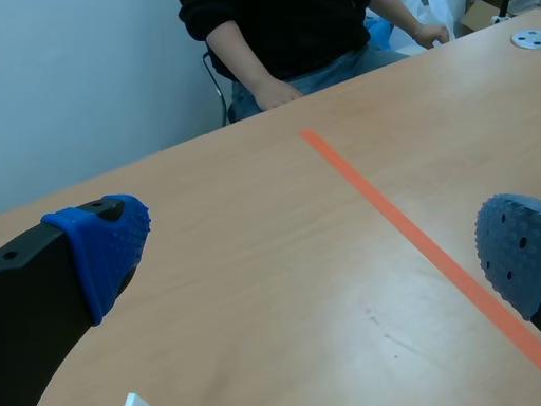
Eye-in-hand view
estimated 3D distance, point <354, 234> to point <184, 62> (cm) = 76.6
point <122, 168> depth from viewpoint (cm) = 63.0
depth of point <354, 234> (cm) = 46.1
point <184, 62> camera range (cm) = 104.4
